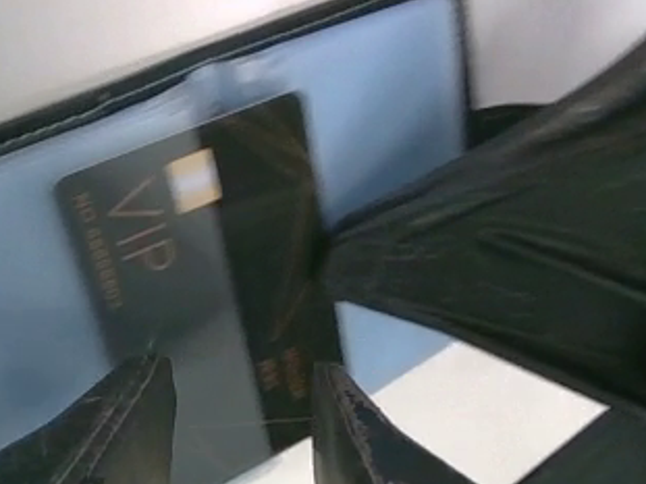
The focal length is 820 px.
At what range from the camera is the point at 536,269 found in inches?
6.69

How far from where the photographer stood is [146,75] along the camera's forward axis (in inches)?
6.27

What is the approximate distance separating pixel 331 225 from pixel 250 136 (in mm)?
32

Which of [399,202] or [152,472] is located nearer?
[152,472]

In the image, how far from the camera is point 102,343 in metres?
0.161

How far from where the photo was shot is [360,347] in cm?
20.6

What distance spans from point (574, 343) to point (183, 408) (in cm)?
8.5

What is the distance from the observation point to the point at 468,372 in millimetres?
264

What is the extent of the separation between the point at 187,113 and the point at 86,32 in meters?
0.024

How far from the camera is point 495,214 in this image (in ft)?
0.548

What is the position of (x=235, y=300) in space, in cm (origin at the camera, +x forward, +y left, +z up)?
(17.6, 1.9, -1.3)

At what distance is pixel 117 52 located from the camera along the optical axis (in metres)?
0.155

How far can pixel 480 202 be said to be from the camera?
0.167 m

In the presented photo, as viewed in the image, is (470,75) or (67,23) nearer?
(67,23)

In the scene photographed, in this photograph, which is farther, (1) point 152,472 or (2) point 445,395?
(2) point 445,395

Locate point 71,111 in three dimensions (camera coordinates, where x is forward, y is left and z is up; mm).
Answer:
(150, 47, 24)

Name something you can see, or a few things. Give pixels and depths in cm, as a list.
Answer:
- black credit card (204, 266): 16.9 cm

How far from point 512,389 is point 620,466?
0.106 m
